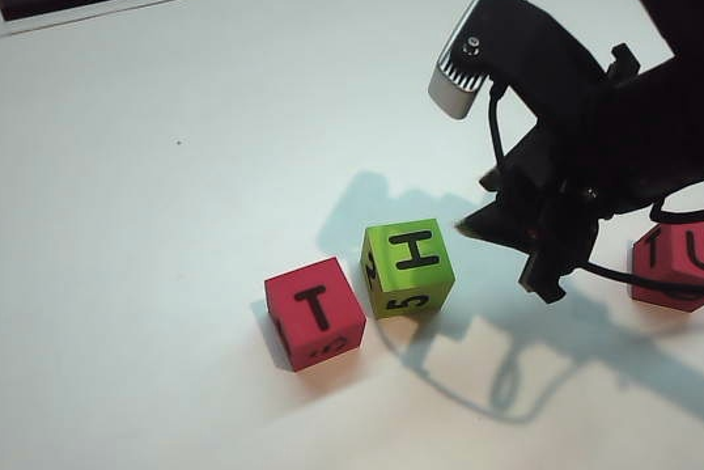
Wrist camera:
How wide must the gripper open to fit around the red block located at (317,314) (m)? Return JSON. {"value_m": 0.053}
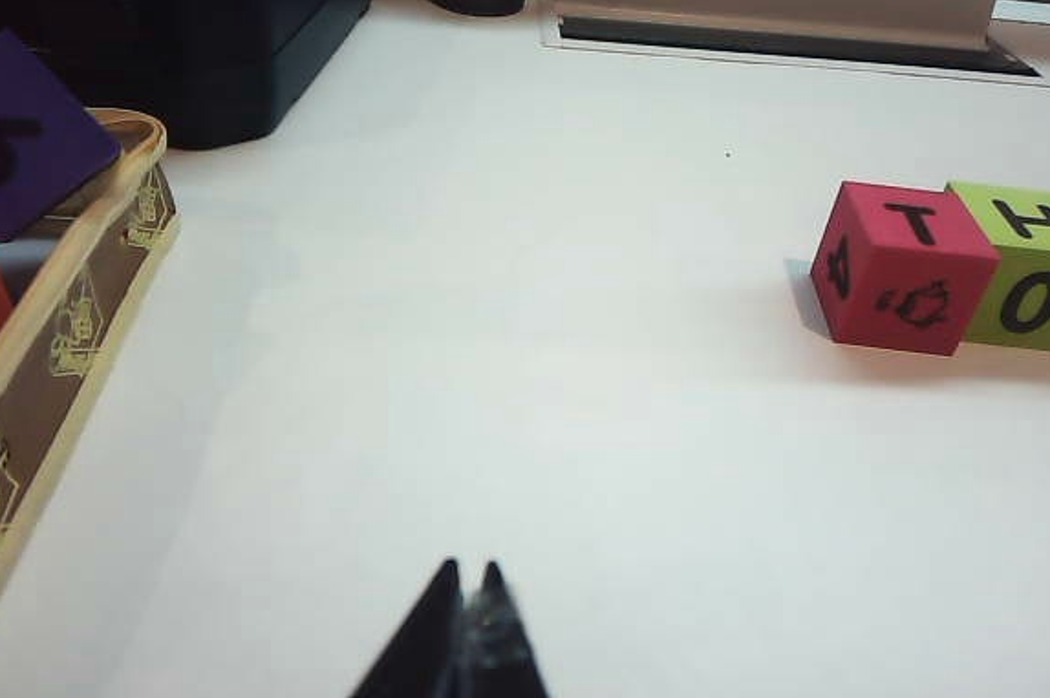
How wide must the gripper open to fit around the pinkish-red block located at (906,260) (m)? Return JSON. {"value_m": 0.071}
